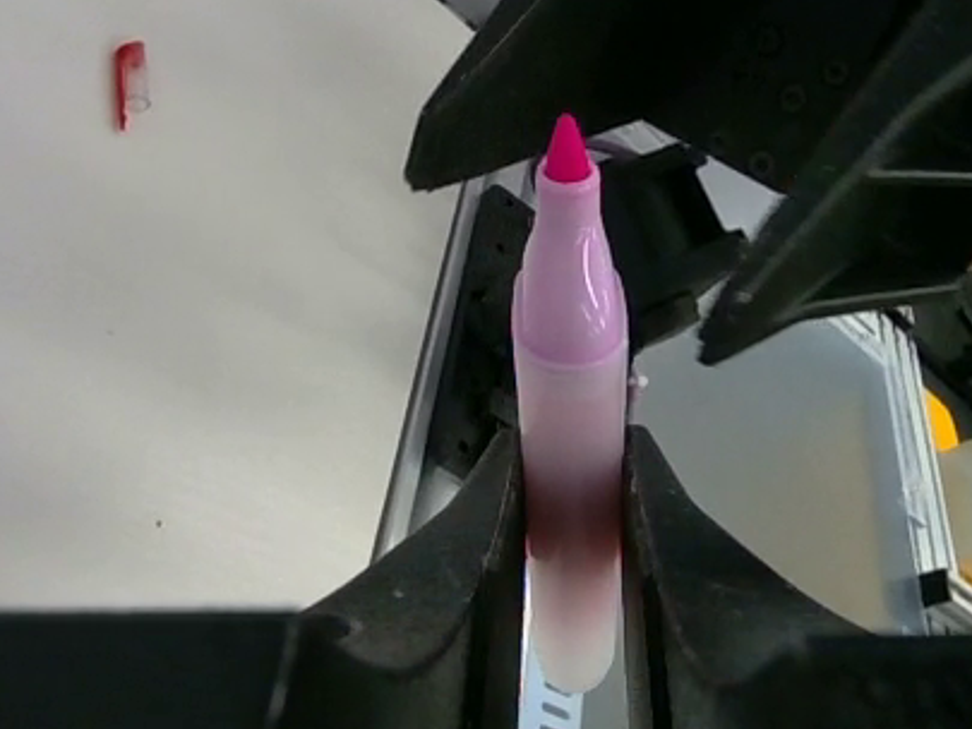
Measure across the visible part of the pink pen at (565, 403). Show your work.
True span ≈ 1.4 cm
Edges: (519, 407), (624, 400)
Span in pixels = sqrt((624 - 519)^2 + (407 - 400)^2) = 105 px
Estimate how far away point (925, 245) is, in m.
0.17
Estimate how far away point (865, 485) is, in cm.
80.4
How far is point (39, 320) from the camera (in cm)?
35.1
